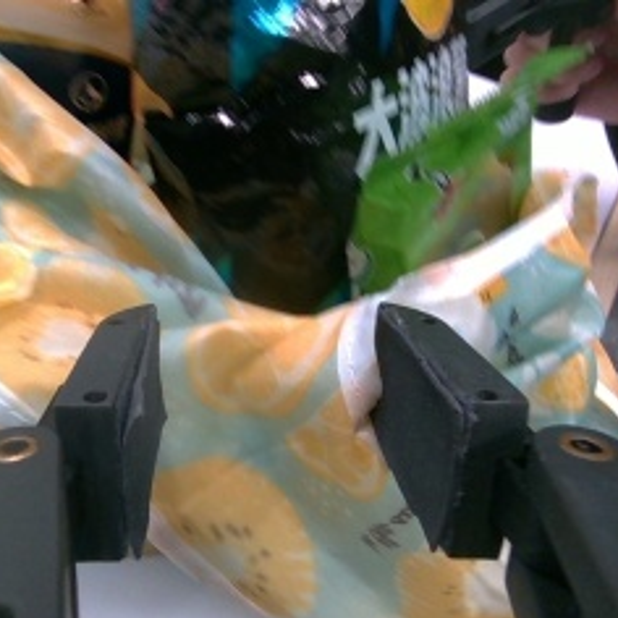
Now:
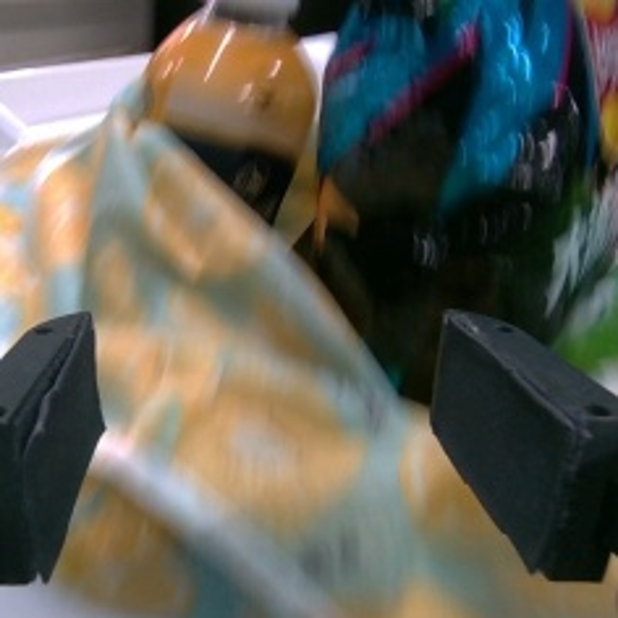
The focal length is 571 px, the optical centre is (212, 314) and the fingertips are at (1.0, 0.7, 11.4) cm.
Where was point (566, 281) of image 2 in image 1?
[378, 155]
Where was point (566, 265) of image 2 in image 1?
[375, 138]
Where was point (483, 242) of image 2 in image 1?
[282, 119]
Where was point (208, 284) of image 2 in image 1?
[40, 194]
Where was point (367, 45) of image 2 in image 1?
out of view
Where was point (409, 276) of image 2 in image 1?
[226, 165]
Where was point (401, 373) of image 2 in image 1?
[229, 266]
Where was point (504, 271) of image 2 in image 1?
[310, 149]
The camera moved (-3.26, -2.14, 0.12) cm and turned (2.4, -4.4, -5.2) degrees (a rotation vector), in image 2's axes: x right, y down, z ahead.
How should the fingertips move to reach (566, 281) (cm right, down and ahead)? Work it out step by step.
Same point in image 1: (378, 155)
Lens distortion: small
Without the rotation = (378, 155) rotated by (-2.4, 4.4, 5.2) degrees = (438, 194)
Shift in x = 438 - 566 = -128 px
Pixels from centre = 438 - 212 = 226 px
Depth = (focal length × move right - pixels from centre × move ahead) / shift = (571 × (-3.26) - 226 × 0.12) / (-128) = (-1861.46 - 27.12) / (-128) = -1888.58 / (-128) = 14.8 cm
Right of the camera = (x - centre x) × depth / focal length = (566 - 212) × 14.8 / 571 = 9.2 cm
Down from the camera = (y - centre y) × depth / focal length = (281 - 314) × 14.8 / 571 = -0.9 cm
From the fingertips = (right, down, depth) - fingertips = (9.2, -0.9, 14.8) - (1.0, 0.7, 11.4) = (8.2, -1.6, 3.4) cm
If I closed now, would that point be between the fingertips? no
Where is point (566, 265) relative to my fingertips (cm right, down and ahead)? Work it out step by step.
Same point in image 1: (375, 138)
Lens distortion: small
Without the rotation = (375, 138) rotated by (-2.4, 4.4, 5.2) degrees = (436, 177)
Shift in x = 436 - 566 = -130 px
Pixels from centre = 436 - 212 = 224 px
Depth = (focal length × move right - pixels from centre × move ahead) / shift = (571 × (-3.26) - 224 × 0.12) / (-130) = (-1861.46 - 26.88) / (-130) = -1888.34 / (-130) = 14.5 cm
Right of the camera = (x - centre x) × depth / focal length = (566 - 212) × 14.5 / 571 = 9.0 cm
Down from the camera = (y - centre y) × depth / focal length = (265 - 314) × 14.5 / 571 = -1.2 cm
From the fingertips = (right, down, depth) - fingertips = (9.0, -1.2, 14.5) - (1.0, 0.7, 11.4) = (8.0, -1.9, 3.1) cm
If I closed now, would that point be between the fingertips? no
